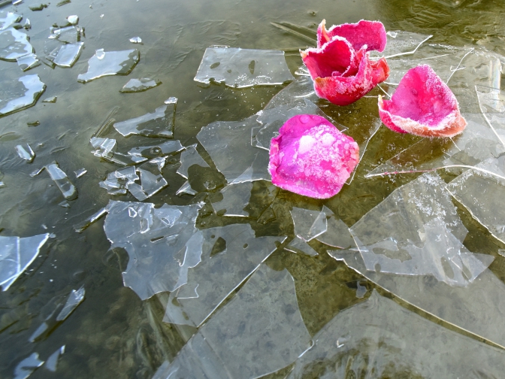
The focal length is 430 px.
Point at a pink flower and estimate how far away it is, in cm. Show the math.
Position in the image: (422, 106)
Edges: (379, 95), (465, 120)
Span in pixels = √((465 - 379)² + (120 - 95)²) = 90 px
Physical span ≈ 5.4 cm
Distance = focal length × physical span / span in pixels = 430 × 5.4 / 90 = 25.8 cm
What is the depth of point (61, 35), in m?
0.365
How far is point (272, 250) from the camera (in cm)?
22.9
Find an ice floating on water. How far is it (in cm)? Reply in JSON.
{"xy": [235, 352], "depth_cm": 20.1}
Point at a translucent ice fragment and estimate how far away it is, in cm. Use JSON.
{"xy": [464, 305], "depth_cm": 20.9}
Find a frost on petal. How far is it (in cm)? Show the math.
Position in the image: (312, 157)
Edges: (270, 150), (356, 165)
Span in pixels = √((356 - 270)² + (165 - 150)²) = 87 px
Physical span ≈ 5.0 cm
Distance = focal length × physical span / span in pixels = 430 × 5.0 / 87 = 24.7 cm
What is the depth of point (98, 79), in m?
0.324
